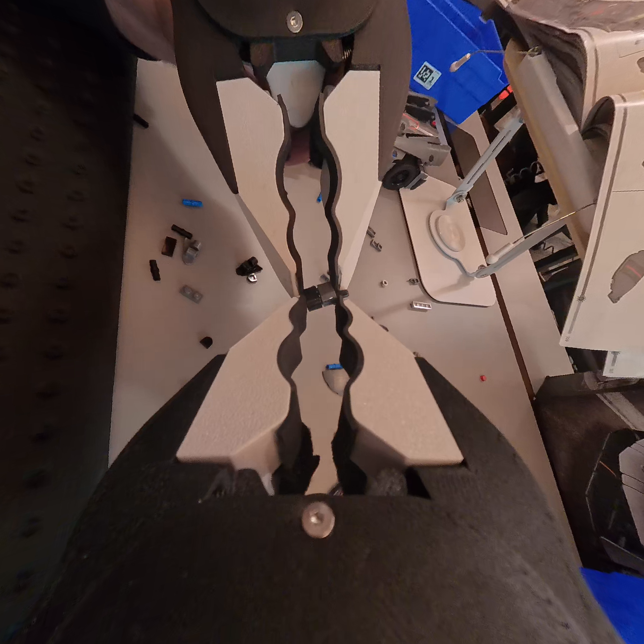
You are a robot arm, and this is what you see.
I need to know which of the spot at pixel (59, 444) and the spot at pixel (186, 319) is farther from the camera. The spot at pixel (186, 319).
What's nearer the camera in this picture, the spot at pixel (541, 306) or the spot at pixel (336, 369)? The spot at pixel (336, 369).
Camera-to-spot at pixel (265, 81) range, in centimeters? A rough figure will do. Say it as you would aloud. Thirteen centimetres.
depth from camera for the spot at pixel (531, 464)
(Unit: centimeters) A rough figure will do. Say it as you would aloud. Thirty-six centimetres.
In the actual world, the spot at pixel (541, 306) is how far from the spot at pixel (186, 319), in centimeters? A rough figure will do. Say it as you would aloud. Sixty centimetres.
